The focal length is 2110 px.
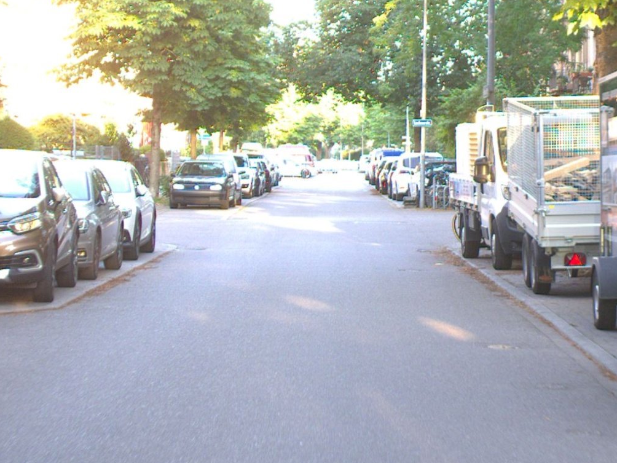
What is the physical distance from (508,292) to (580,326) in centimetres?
530

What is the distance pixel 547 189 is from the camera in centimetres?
2310

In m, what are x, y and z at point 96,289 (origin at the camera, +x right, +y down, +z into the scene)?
(-2.43, 0.66, 24.20)

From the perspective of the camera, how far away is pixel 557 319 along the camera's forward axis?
65.7 feet

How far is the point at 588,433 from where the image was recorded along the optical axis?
12059 millimetres

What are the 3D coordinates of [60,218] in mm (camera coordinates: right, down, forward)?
(-2532, -132, 21551)

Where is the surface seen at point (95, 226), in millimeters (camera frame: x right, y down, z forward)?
(-2591, -58, 25674)

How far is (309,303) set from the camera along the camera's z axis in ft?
71.1

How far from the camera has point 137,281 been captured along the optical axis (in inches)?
1022

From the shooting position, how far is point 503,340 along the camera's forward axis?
17.7 meters

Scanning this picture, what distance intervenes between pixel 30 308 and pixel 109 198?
5735 millimetres

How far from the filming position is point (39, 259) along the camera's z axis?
2108cm

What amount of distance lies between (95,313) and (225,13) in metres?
46.5

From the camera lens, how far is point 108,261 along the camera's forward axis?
25.9 meters

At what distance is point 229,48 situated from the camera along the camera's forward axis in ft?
213

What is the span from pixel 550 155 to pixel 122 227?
6496 mm
